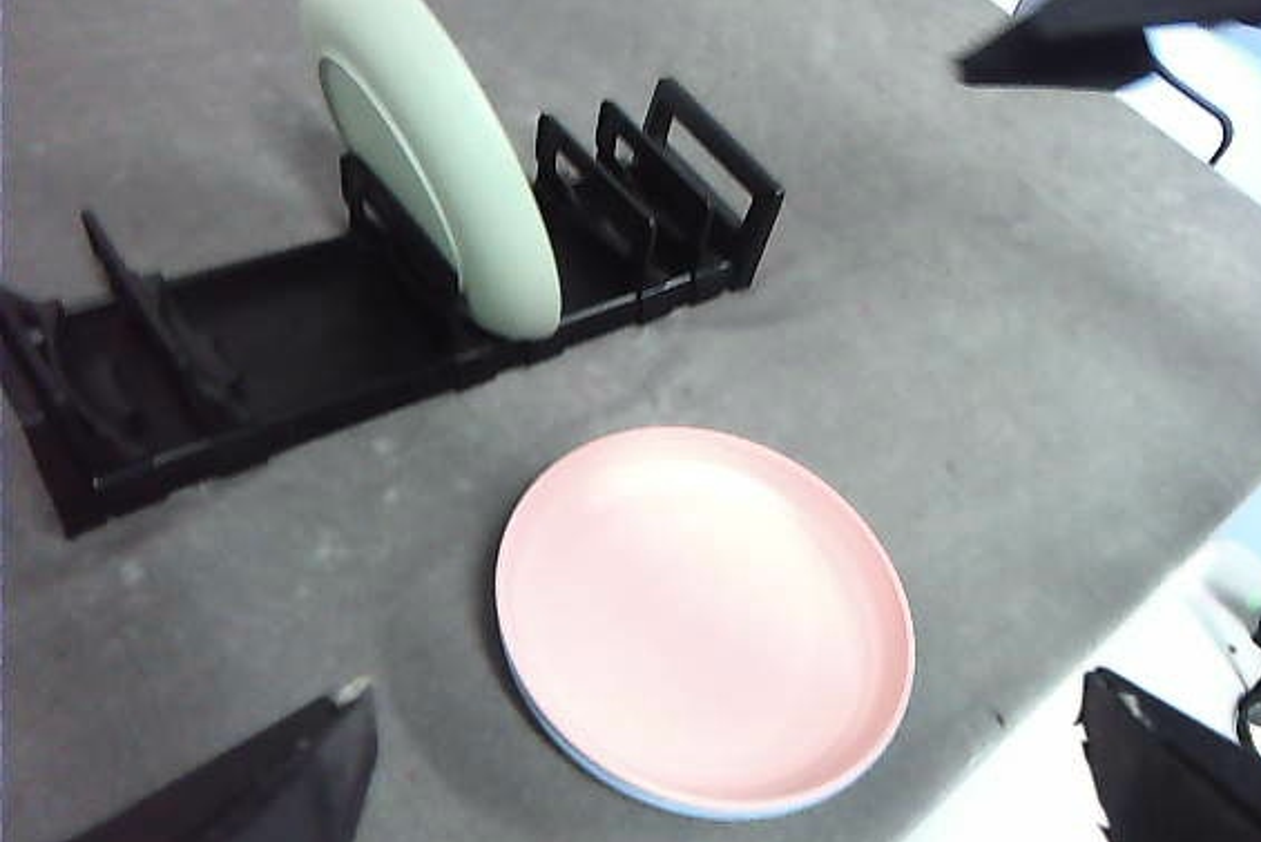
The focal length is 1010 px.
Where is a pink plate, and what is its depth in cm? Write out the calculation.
Position in the image: (706, 622)
Edge pixels: (549, 469), (856, 776)
Apparent size = sqrt((856 - 549)**2 + (776 - 469)**2) = 434 px
True size ~ 19.9 cm
Distance from the camera = focal length * true size / apparent size = 1010 * 19.9 / 434 = 46.3 cm
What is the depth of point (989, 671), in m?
0.527
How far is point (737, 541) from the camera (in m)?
0.520
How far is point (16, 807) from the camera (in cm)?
37.1
